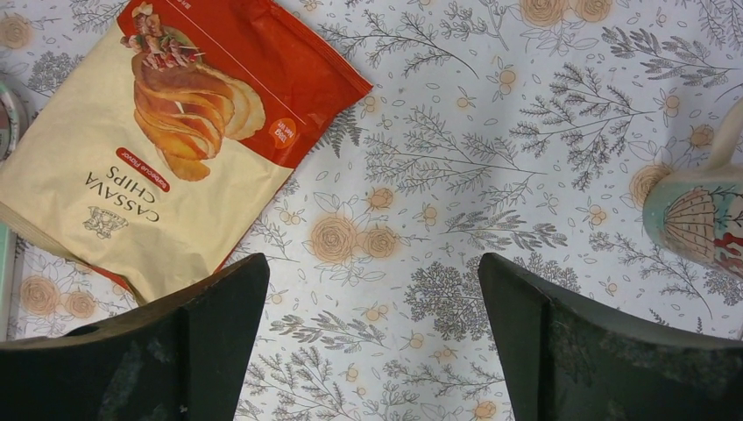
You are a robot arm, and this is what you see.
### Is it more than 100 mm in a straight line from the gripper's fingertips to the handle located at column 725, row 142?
Yes

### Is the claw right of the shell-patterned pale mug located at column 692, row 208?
No

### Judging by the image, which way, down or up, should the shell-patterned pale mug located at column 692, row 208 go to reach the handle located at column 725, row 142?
up

